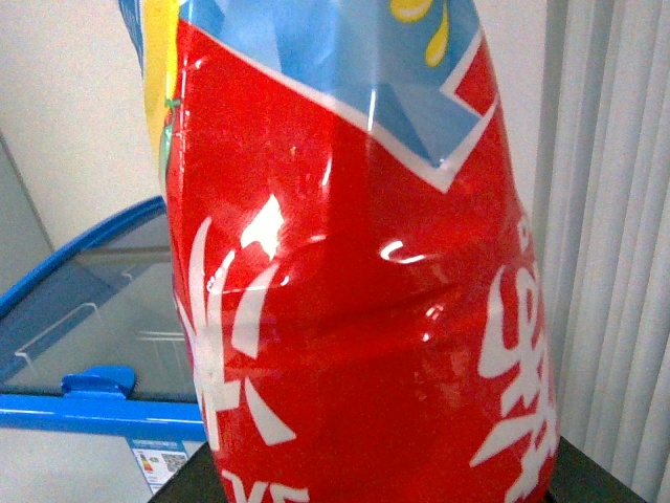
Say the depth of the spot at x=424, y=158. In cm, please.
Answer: Looks like 6.2 cm.
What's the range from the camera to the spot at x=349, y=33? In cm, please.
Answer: Depth: 5.6 cm.
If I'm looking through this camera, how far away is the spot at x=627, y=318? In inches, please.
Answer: It's about 19.4 in away.
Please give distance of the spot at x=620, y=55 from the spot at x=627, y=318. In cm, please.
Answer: Best guess: 30.2 cm.
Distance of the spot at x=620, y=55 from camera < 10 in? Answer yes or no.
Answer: no
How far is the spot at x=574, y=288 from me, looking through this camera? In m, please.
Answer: Its depth is about 0.619 m.
